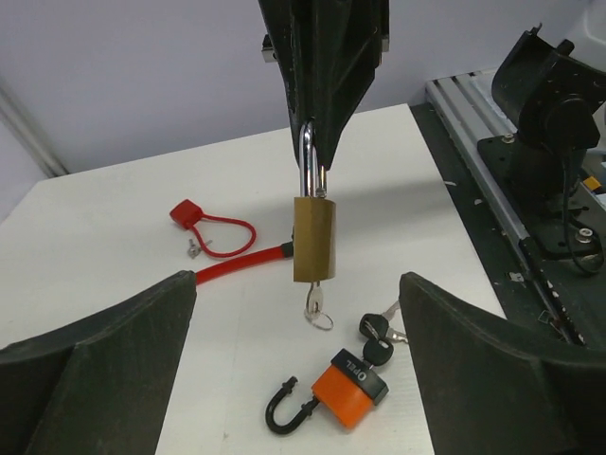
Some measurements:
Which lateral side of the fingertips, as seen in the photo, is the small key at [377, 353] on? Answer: right
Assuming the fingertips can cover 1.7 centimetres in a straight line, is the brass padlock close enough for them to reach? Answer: nope
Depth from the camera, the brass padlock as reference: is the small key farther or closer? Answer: farther
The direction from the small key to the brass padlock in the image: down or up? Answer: up
